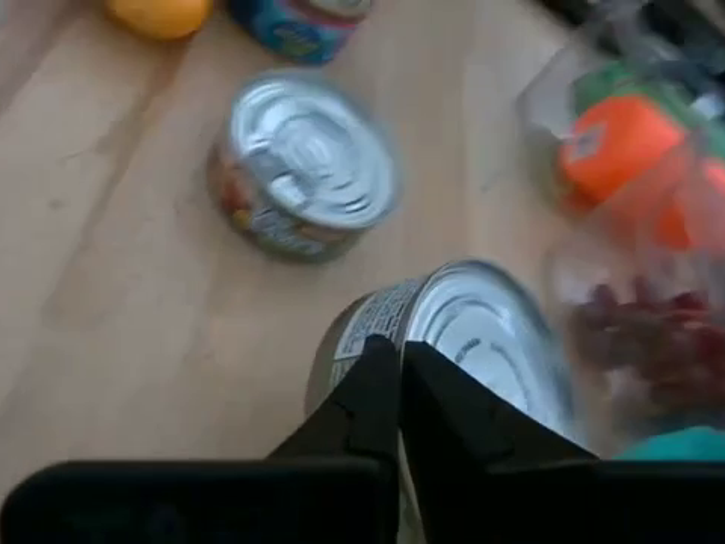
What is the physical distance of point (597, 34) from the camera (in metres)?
0.378

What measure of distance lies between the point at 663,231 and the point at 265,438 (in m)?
0.229

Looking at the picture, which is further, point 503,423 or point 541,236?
point 541,236

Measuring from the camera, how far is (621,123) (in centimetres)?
35.5

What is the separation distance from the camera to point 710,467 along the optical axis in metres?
0.036

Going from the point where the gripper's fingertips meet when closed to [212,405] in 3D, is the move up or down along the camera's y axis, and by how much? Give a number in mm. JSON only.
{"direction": "down", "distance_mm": 29}

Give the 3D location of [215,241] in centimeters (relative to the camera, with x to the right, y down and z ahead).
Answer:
(-6.3, -1.3, 20.8)

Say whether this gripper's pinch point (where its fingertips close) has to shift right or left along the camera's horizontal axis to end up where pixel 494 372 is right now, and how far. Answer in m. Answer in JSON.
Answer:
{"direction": "right", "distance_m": 0.029}

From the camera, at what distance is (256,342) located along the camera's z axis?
0.197m

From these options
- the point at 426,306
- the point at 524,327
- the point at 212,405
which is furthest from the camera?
the point at 212,405

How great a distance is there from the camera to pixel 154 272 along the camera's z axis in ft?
0.615

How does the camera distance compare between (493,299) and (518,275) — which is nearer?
(493,299)

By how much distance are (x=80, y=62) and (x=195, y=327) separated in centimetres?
13.1

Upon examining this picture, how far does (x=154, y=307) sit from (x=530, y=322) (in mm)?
132

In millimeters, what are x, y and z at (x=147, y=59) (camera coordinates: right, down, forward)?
(-104, -102, 233)

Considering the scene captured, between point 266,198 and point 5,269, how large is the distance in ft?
0.306

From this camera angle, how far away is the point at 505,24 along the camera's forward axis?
1.648ft

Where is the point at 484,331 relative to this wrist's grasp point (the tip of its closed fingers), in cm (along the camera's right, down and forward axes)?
(2.6, -0.3, 2.7)

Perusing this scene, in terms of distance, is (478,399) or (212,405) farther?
(212,405)

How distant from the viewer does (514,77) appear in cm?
45.4

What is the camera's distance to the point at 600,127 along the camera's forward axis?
368mm

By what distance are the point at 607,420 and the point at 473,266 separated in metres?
0.212

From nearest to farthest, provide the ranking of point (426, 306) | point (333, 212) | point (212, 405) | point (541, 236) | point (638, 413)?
point (426, 306) → point (212, 405) → point (333, 212) → point (638, 413) → point (541, 236)

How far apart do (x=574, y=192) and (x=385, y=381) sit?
0.353 metres

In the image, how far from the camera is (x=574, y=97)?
0.409 m

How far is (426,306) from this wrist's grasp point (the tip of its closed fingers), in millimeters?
20

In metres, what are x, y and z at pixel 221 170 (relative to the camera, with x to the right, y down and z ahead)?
(-0.060, -0.043, 0.206)
